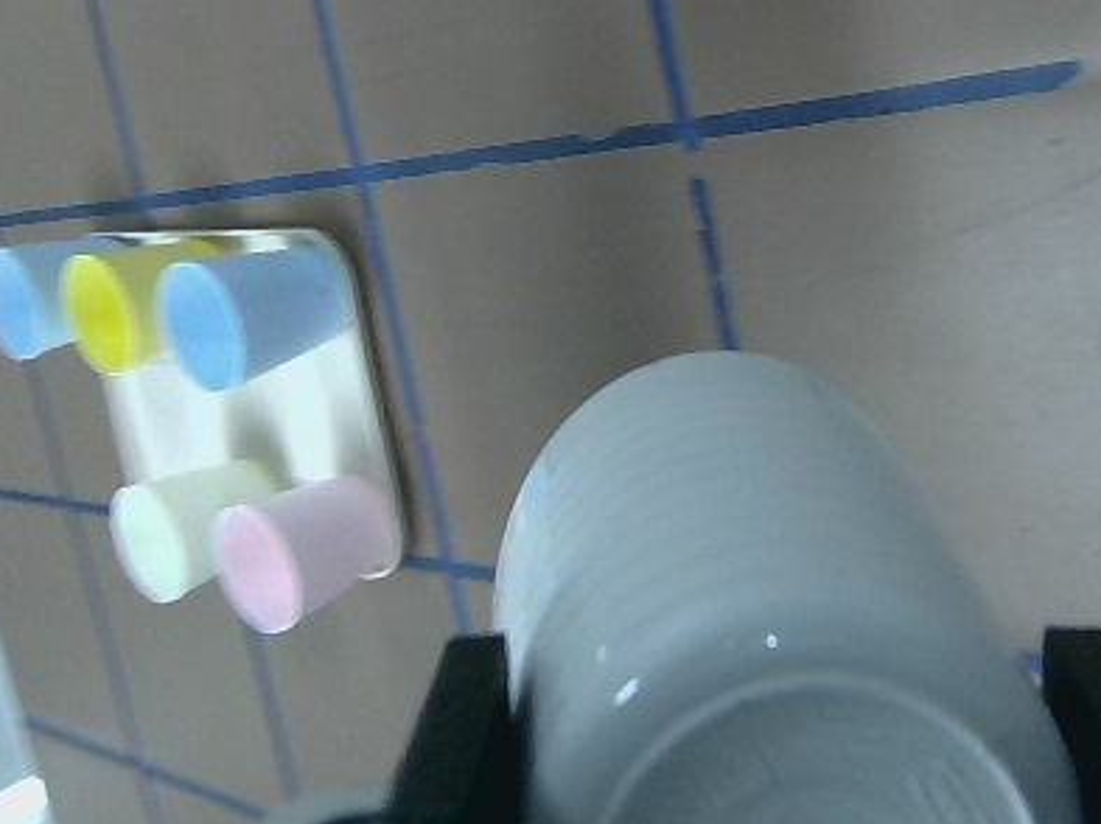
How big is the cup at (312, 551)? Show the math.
True span ≈ 10.6 cm
Edges: (223, 580), (399, 524)
Span in pixels = √((399 - 223)² + (580 - 524)²) = 185 px
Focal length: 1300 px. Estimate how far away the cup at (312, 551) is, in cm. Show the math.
Depth = focal length × true span / span in pixels = 1300 × 10.6 / 185 = 74.5 cm
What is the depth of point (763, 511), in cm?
15.2
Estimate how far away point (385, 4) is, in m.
0.695
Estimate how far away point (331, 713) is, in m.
0.900
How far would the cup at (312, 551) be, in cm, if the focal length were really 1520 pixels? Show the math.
Depth = focal length × true span / span in pixels = 1520 × 10.6 / 185 = 87.1 cm
